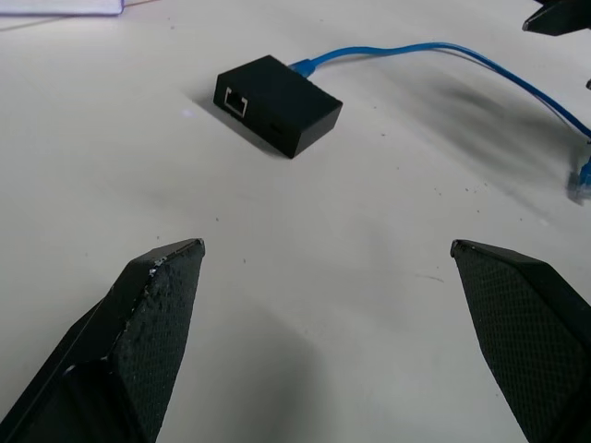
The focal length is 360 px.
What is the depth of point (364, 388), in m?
0.121
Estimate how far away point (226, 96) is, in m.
0.189
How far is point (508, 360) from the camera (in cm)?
7.6
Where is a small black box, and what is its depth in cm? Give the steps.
Position in the image: (278, 103)
Opposite edges: (231, 70), (322, 135)
Size in the image = sqrt((322 - 231)**2 + (135 - 70)**2) = 112 px
Actual size ~ 5.9 cm
Depth = focal length * actual size / size in the image = 360 * 5.9 / 112 = 19.0 cm
